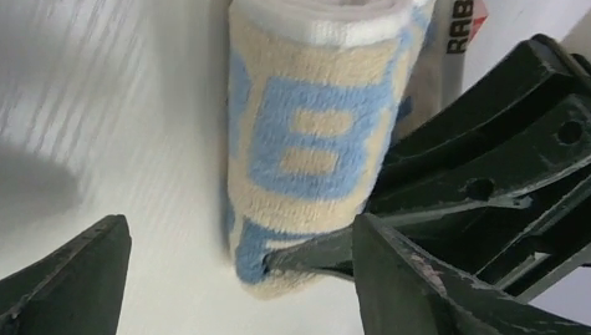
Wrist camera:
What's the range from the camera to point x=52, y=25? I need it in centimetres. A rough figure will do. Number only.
12
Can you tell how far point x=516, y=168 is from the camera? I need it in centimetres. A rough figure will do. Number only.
19
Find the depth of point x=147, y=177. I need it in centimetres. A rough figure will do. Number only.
16
